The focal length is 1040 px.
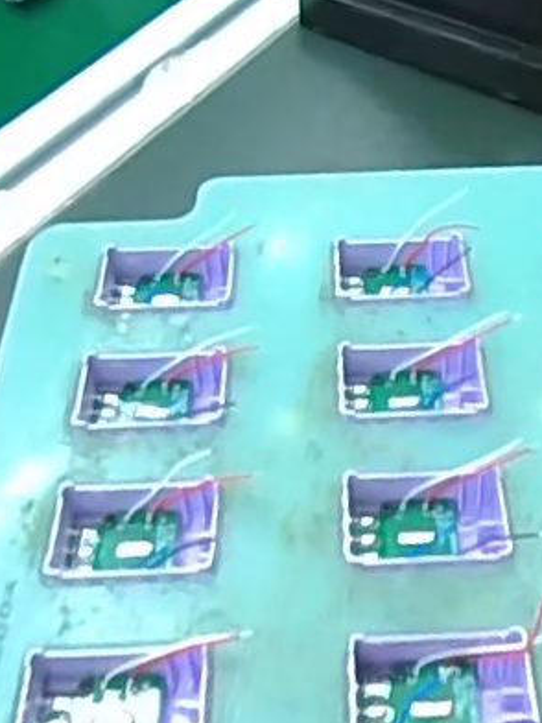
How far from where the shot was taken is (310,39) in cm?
35.0

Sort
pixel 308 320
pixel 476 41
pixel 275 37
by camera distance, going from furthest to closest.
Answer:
pixel 275 37, pixel 476 41, pixel 308 320

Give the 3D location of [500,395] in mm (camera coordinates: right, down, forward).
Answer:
(48, 7, 219)

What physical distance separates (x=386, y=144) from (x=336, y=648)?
0.633ft

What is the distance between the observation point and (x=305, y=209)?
0.846ft

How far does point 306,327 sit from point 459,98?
5.17 inches

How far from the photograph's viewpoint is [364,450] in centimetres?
21.4

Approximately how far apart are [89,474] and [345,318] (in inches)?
2.53

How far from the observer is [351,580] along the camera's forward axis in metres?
0.20

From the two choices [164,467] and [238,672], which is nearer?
[238,672]

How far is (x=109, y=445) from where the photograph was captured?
0.22 metres

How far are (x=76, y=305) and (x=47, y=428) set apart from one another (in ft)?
0.11

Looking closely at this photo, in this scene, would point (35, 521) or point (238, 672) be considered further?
point (35, 521)

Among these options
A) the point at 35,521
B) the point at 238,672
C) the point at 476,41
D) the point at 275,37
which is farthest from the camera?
the point at 275,37

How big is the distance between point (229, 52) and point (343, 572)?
21.5 cm

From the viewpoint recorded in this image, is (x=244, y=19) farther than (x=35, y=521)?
Yes

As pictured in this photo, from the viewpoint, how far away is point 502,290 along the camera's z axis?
23.6cm

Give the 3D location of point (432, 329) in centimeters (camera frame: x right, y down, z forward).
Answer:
(3.6, -0.7, 23.2)

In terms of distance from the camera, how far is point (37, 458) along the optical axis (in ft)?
0.72

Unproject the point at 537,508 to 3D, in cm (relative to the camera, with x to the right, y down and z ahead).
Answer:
(5.1, 2.8, 20.4)

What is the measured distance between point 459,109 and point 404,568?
18.0 cm

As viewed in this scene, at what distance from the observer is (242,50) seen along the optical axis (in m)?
0.35

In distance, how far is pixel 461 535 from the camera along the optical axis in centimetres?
21.1
